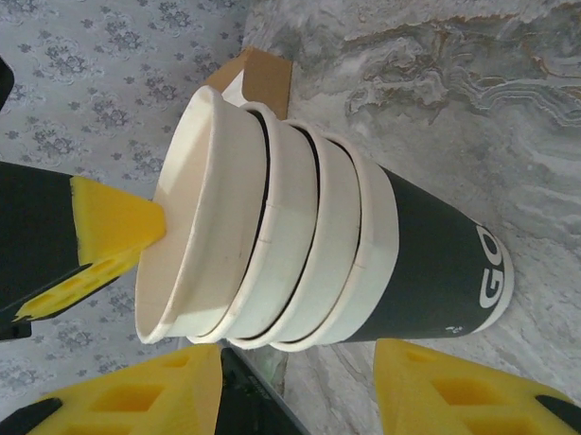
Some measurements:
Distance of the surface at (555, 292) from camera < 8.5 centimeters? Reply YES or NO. NO.
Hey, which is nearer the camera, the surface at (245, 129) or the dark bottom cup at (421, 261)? surface at (245, 129)
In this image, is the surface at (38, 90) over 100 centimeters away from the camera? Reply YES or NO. NO.
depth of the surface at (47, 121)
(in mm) 511
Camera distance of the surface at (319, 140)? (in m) 0.125
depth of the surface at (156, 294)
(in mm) 140
